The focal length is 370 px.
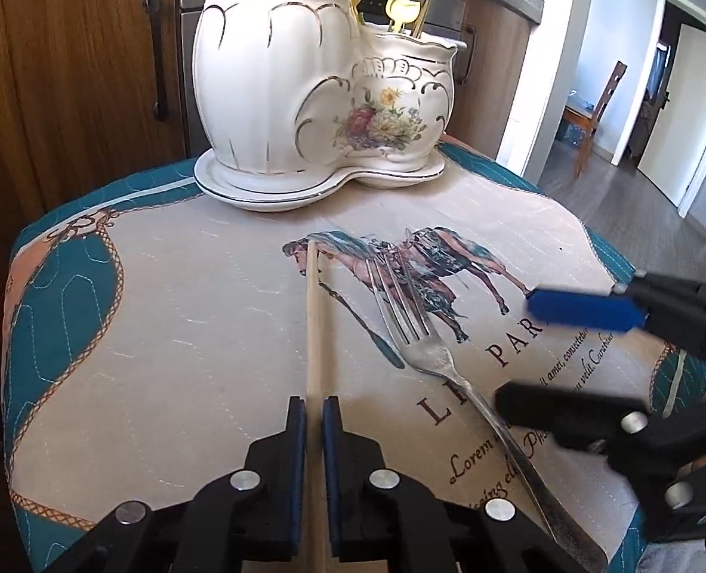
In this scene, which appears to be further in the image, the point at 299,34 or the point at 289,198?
the point at 289,198

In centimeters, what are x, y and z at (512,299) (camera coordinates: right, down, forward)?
(9.4, 0.6, 20.1)

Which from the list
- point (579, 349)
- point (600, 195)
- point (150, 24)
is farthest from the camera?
point (600, 195)

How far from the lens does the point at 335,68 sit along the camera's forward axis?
161 millimetres

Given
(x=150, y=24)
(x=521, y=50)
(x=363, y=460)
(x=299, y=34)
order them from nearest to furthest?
(x=363, y=460) < (x=299, y=34) < (x=150, y=24) < (x=521, y=50)

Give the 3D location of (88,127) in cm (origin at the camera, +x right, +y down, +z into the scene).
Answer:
(-27.2, -17.9, 28.9)

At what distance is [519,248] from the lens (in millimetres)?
240

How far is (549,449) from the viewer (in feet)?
0.44

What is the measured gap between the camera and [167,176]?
0.24 metres

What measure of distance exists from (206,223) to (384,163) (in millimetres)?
123

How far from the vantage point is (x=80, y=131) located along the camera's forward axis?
0.28 metres

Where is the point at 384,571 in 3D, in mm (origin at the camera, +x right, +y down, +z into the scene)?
(13, 92, 94)

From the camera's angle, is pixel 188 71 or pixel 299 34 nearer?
pixel 299 34

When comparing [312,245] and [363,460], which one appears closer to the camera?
[363,460]

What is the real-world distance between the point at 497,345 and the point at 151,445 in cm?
16.2

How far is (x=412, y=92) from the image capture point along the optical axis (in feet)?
0.65

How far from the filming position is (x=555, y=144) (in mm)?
2530

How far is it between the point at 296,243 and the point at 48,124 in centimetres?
31.1

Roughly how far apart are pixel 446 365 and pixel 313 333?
0.06 meters

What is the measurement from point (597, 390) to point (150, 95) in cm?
47.2

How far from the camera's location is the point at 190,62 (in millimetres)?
334

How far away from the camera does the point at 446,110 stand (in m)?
0.22

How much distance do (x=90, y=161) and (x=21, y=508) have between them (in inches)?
14.48
